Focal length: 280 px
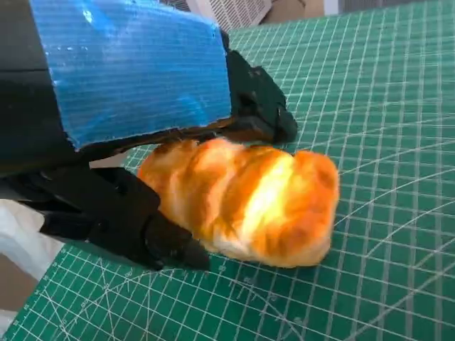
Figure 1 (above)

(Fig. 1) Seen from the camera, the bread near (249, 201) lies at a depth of 4.8 inches.
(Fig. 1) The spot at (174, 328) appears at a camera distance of 5.5 inches.
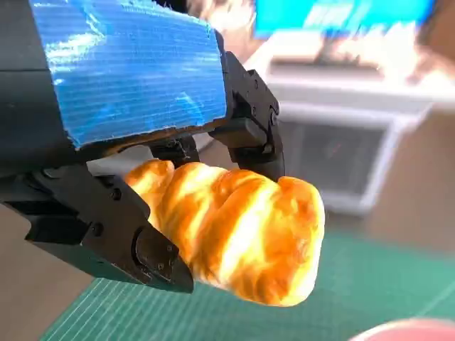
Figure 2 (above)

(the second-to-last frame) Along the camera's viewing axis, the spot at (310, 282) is 5.1 inches out.
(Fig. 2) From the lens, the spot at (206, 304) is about 11.4 inches away.
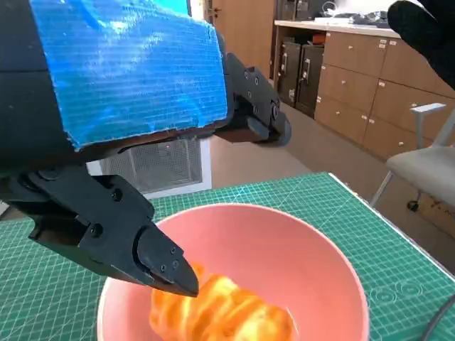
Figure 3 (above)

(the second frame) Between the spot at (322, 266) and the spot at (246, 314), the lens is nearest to the spot at (246, 314).
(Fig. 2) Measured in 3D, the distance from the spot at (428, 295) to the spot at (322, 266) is 4.6 inches.
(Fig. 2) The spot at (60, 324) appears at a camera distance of 10.6 inches.
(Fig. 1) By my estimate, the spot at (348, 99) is 7.5 inches from the camera.
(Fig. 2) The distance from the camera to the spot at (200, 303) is 11.5 inches.
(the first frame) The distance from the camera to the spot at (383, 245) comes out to 5.1 inches.
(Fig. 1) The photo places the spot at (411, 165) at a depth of 5.8 inches.
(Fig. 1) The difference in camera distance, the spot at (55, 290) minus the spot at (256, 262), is 1.4 inches.
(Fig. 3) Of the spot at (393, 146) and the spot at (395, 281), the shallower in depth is the spot at (395, 281).
